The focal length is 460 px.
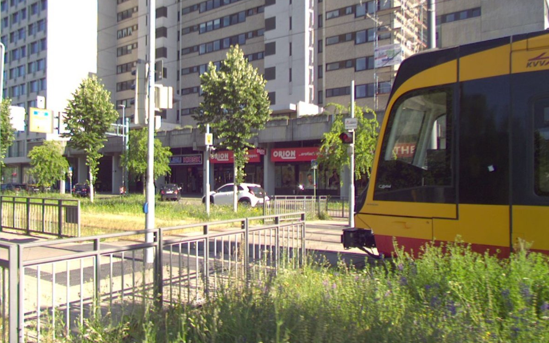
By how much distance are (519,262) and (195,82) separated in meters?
58.8

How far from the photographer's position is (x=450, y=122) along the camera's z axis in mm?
6578

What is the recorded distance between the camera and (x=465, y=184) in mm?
6685

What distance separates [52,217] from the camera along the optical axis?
1824cm

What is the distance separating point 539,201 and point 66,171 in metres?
52.7

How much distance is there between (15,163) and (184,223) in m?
60.8

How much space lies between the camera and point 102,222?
15.3 meters

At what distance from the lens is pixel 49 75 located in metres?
61.1

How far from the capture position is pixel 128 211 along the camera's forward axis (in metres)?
19.5

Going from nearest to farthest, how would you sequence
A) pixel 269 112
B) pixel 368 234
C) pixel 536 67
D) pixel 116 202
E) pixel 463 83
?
pixel 536 67 < pixel 463 83 < pixel 368 234 < pixel 269 112 < pixel 116 202

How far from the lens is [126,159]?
4068 centimetres

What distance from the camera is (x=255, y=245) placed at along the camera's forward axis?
10.8 m

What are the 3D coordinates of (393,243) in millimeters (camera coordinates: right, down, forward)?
(1661, 1010, 6981)

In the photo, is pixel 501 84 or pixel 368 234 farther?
pixel 368 234

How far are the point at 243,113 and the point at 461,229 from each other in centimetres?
1452

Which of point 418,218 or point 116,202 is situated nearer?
point 418,218

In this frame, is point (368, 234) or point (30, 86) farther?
point (30, 86)

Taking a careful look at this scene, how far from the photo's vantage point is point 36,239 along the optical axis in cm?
1084

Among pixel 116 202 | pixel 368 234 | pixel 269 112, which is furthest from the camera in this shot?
pixel 116 202

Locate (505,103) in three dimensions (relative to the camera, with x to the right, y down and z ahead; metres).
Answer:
(2.84, -0.83, 6.29)

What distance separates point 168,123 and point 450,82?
58.6 m

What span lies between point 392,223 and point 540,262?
187 cm

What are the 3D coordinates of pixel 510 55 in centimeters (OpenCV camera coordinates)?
(289, -141, 629)
